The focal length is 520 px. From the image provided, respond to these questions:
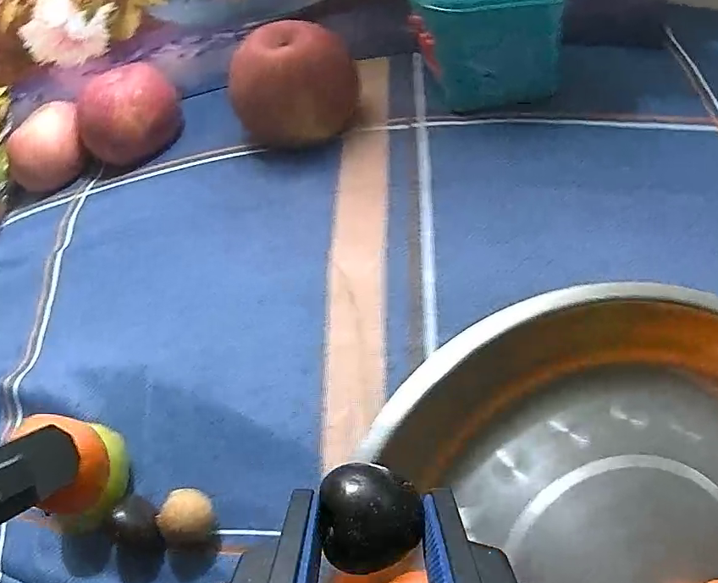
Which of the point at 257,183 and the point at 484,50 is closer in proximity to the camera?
the point at 484,50

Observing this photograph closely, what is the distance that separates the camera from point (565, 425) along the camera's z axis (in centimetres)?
19.4

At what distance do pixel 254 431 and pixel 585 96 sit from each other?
0.908 ft

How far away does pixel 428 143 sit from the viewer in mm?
289

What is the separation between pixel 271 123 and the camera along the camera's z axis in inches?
11.30

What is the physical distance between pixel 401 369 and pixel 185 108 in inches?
11.11

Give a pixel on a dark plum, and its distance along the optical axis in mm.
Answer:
(371, 529), 104 mm

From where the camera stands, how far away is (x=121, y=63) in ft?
1.163

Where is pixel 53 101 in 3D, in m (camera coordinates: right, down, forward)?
(-0.238, -0.160, 0.342)

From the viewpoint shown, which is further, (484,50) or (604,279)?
(484,50)

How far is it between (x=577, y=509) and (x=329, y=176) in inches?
8.34

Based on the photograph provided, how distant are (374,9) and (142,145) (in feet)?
0.603

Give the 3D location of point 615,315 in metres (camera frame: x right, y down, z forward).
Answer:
(0.100, 0.007, 0.187)

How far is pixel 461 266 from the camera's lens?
0.781 feet

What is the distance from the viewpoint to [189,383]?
0.236 meters

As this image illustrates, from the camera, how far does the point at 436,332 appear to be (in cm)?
22.3

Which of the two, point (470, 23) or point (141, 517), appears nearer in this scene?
point (141, 517)

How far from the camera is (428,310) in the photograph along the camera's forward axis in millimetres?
229
